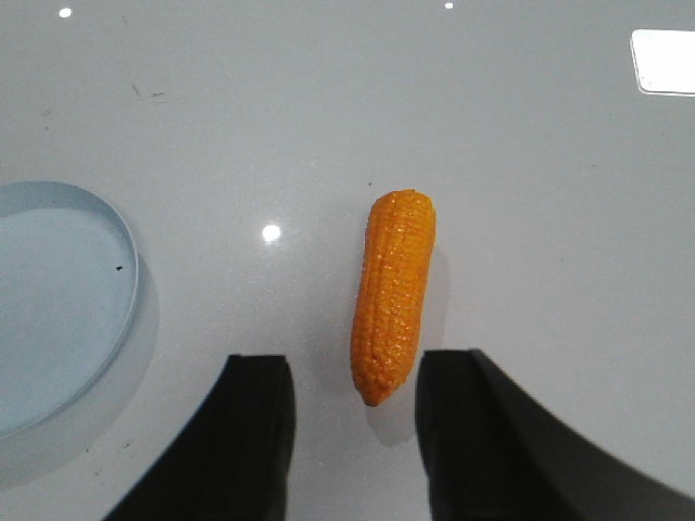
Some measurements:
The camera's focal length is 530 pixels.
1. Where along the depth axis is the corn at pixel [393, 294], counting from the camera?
It's roughly 0.31 m from the lens.
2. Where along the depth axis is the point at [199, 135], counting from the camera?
It's roughly 0.43 m from the lens.
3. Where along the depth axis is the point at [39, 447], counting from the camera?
It's roughly 0.32 m from the lens.
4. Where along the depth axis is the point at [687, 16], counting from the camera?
It's roughly 0.46 m from the lens.
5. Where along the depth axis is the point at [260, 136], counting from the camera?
It's roughly 0.43 m from the lens.
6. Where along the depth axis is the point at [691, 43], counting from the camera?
It's roughly 0.45 m from the lens.
